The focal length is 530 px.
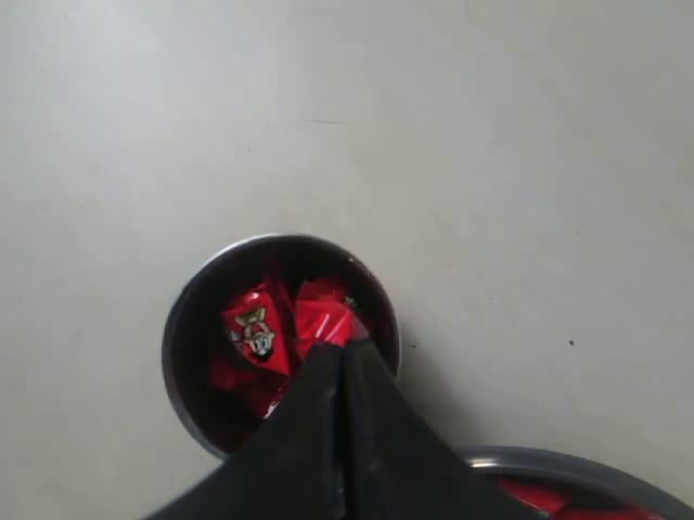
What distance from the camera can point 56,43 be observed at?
0.25 metres

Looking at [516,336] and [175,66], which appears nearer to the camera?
[516,336]

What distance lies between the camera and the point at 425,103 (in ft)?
0.81

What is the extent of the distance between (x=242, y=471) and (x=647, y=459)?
0.689 feet

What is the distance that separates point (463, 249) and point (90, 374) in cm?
16.7

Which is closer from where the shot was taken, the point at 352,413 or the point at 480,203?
the point at 352,413

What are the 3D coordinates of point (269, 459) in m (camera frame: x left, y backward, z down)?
(0.010, -0.072, 0.030)

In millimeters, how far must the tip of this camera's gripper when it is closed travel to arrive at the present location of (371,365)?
20

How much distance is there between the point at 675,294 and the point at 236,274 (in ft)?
0.61

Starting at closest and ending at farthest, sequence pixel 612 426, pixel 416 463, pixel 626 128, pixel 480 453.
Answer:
1. pixel 416 463
2. pixel 480 453
3. pixel 612 426
4. pixel 626 128

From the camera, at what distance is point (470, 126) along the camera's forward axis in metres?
0.24

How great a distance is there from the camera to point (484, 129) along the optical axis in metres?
0.24

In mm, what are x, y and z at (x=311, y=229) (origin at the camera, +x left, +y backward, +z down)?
(15, -236, -4)

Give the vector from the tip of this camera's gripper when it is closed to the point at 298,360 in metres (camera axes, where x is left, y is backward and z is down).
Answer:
(0.014, -0.041, 0.005)

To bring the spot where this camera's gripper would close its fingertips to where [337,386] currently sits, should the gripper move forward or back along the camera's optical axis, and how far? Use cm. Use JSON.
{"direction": "back", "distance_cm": 2.5}

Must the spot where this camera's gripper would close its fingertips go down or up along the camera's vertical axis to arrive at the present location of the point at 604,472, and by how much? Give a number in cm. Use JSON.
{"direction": "down", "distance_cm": 4.8}

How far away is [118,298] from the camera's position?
231mm

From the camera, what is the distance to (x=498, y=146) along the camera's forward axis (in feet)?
0.79

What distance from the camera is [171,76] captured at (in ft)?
0.82

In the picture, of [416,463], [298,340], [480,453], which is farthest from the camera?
[480,453]

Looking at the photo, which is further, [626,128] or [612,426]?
[626,128]

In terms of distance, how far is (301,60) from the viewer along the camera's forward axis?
0.25 m

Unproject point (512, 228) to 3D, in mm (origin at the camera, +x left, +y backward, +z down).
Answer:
(-73, -235, -4)

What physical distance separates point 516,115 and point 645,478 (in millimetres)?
161

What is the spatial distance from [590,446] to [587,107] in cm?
14.6

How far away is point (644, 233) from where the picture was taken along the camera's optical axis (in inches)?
9.22

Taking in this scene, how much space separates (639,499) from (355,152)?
0.17 m
